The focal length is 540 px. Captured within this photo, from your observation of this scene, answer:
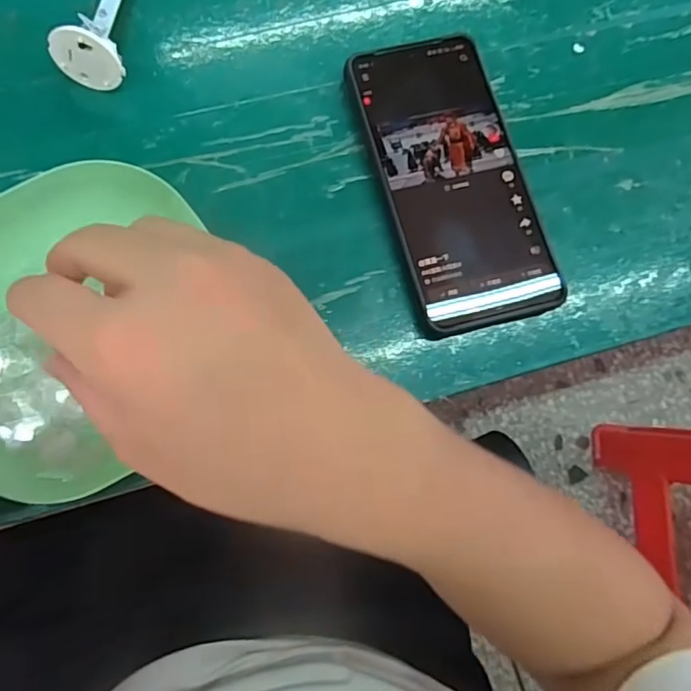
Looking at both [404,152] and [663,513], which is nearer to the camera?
[404,152]

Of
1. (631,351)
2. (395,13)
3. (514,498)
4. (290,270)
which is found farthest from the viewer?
(631,351)

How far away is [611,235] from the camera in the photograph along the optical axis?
314 mm

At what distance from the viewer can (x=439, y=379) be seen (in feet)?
0.934

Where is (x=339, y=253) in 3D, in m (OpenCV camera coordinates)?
(-0.004, -0.050, 0.288)

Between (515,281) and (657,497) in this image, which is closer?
(515,281)

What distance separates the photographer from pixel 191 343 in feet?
0.517

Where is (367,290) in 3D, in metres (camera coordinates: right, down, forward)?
(0.010, -0.030, 0.285)

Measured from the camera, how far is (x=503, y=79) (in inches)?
12.60

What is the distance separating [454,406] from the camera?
1.067 m

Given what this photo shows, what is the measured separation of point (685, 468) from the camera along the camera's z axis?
3.003 feet

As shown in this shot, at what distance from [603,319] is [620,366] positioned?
36.47 inches

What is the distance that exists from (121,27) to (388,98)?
16.0 centimetres

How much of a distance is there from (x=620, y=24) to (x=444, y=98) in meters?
0.135

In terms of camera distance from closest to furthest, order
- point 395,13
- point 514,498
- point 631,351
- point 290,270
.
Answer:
point 514,498 < point 290,270 < point 395,13 < point 631,351

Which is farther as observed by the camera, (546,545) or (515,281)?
(515,281)

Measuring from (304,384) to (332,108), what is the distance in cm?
19.2

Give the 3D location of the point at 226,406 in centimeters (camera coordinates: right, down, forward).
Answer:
(-3.7, 1.8, 16.5)

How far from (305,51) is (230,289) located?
0.208 m

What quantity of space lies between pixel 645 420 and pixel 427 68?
1.018 m

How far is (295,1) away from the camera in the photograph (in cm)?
30.8

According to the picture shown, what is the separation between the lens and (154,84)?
28.4 centimetres

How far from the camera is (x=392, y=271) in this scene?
28.9 centimetres
